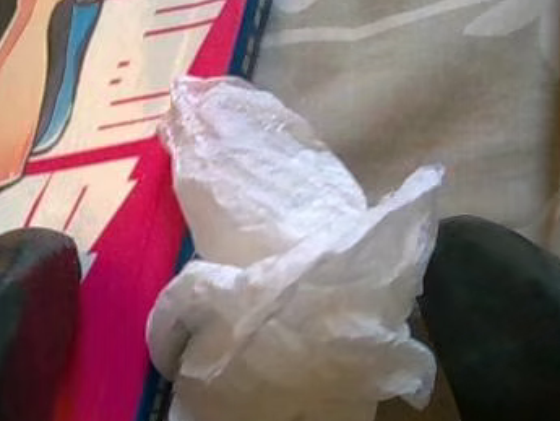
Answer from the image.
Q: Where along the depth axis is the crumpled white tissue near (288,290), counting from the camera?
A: That's 7.9 cm.
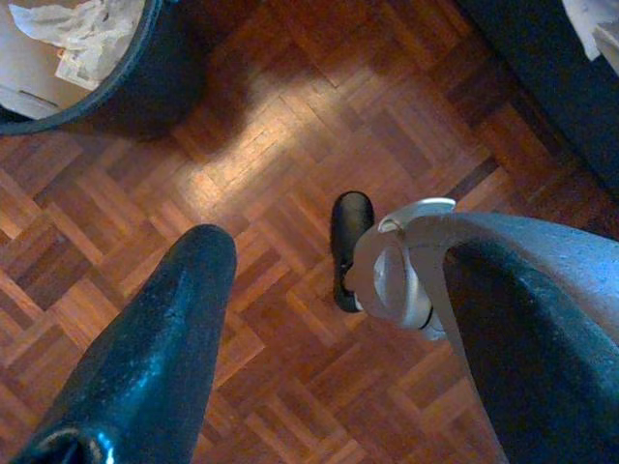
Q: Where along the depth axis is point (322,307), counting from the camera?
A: That's 65.5 cm.
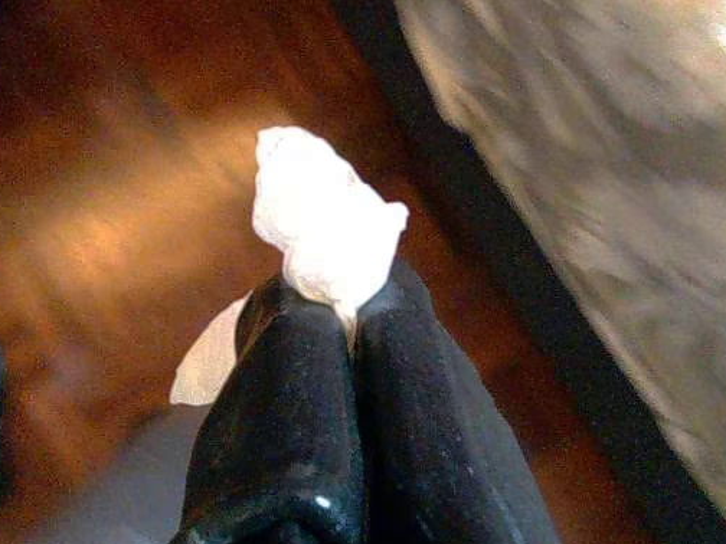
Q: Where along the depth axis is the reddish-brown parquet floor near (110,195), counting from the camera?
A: That's 61.8 cm.
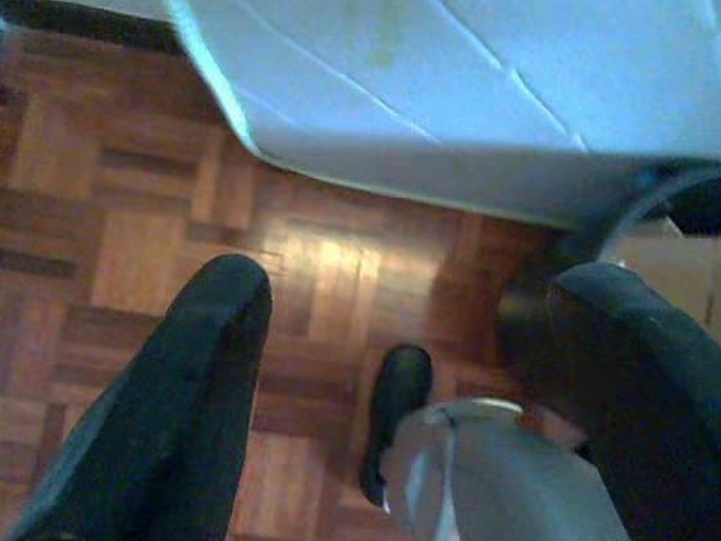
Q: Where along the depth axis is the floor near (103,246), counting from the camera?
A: That's 63.0 cm.
